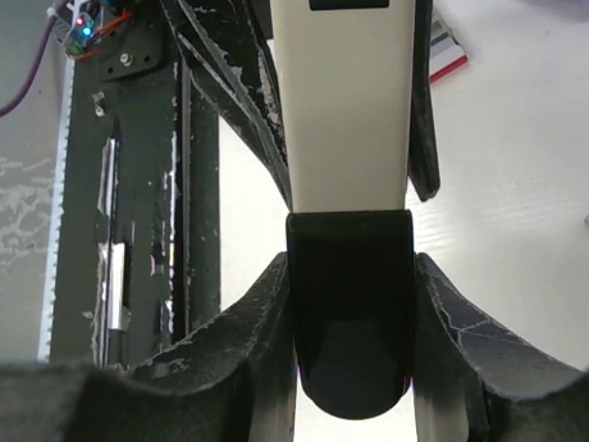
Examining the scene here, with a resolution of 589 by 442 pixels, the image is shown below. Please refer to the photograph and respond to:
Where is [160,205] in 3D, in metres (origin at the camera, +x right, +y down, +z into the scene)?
(-0.108, -0.013, 0.473)

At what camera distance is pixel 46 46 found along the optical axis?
58.6 cm

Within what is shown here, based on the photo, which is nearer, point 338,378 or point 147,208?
point 338,378

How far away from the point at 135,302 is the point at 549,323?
0.310 m

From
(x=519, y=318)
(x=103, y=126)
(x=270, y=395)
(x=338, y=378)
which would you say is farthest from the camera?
(x=103, y=126)

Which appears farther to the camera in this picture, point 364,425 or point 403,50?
point 364,425

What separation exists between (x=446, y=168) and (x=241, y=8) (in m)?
0.262

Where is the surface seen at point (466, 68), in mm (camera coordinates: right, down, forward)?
(127, -112, 391)

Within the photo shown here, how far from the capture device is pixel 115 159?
50.3 centimetres

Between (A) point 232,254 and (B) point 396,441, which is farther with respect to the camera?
(A) point 232,254

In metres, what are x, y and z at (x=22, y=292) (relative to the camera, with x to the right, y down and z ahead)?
(-0.230, 0.061, 0.506)

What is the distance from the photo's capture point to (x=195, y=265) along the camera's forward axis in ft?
1.479

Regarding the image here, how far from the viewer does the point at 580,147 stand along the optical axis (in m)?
0.342

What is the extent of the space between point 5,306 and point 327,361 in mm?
463

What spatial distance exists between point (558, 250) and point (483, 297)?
0.056 meters

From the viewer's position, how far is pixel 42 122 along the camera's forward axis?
1.823ft

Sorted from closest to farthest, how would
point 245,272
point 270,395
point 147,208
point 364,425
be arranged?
1. point 270,395
2. point 364,425
3. point 245,272
4. point 147,208

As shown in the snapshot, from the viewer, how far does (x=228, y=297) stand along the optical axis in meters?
0.426

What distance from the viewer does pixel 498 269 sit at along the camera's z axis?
0.346 metres

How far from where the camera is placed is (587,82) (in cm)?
35.1

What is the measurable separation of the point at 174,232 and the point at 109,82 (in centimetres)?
17.2

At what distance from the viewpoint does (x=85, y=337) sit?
46.5 centimetres

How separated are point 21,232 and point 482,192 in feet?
1.328
